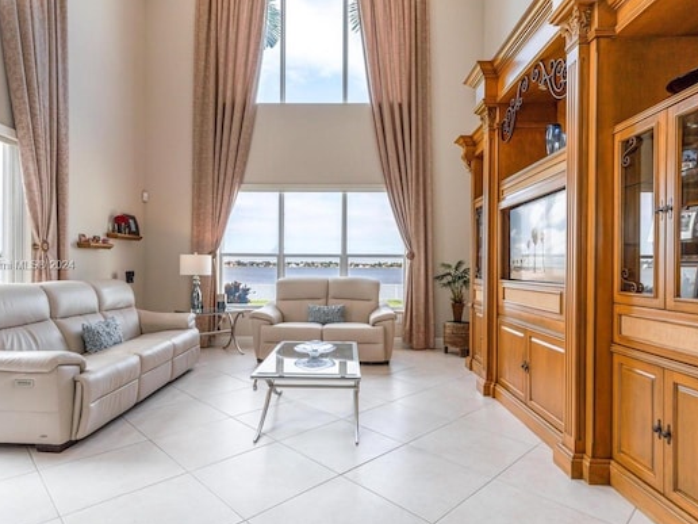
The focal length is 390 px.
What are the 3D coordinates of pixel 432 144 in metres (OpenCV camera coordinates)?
(1.17, -1.66, 5.56)

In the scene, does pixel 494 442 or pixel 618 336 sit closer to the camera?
pixel 618 336

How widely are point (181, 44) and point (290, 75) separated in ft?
5.23

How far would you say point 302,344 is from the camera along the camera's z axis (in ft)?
11.0

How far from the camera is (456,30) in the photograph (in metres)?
5.55

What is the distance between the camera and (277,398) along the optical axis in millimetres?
3388

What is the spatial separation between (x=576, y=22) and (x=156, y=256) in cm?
545

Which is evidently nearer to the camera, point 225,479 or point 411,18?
point 225,479

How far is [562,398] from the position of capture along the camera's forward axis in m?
2.53

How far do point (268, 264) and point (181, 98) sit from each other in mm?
2699

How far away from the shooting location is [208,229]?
545 cm

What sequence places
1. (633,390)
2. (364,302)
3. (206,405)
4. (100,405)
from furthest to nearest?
(364,302)
(206,405)
(100,405)
(633,390)

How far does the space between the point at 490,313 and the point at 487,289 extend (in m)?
0.22

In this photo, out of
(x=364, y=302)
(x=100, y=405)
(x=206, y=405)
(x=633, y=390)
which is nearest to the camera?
(x=633, y=390)

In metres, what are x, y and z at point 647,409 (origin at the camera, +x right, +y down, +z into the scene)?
(1.47, 0.73, 1.95)

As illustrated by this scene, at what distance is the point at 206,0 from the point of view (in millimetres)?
5461

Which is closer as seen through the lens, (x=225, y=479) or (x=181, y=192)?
(x=225, y=479)

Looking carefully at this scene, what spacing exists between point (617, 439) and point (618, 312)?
0.69 m

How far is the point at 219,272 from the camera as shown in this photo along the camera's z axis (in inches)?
224

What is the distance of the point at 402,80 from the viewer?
17.9 feet

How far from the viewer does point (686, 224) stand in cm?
179

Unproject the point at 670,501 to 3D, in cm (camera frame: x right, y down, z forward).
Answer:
(146, 109, 180)

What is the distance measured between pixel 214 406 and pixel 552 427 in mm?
2548
